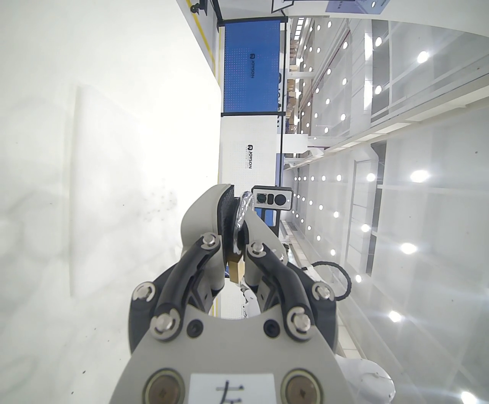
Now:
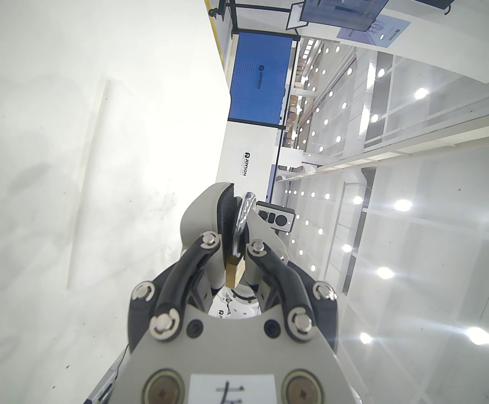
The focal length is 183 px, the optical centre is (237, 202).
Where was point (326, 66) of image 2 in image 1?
[319, 44]
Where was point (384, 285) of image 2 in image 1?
[408, 261]
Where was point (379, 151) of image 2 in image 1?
[386, 124]
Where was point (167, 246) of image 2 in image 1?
[176, 245]
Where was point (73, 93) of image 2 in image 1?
[44, 106]
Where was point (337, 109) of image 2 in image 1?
[338, 87]
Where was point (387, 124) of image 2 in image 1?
[392, 94]
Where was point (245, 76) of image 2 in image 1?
[237, 67]
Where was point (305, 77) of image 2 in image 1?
[300, 58]
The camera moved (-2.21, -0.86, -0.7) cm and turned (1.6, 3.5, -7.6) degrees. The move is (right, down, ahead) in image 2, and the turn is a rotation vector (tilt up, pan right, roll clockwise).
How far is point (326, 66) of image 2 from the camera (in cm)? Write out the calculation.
In image 1: (319, 44)
Lens distortion: too large to triangulate
Estimated depth ≈ 502.6 cm
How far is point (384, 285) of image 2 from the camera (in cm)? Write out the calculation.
In image 1: (408, 261)
Lens distortion: too large to triangulate
Estimated depth ≈ 336.9 cm
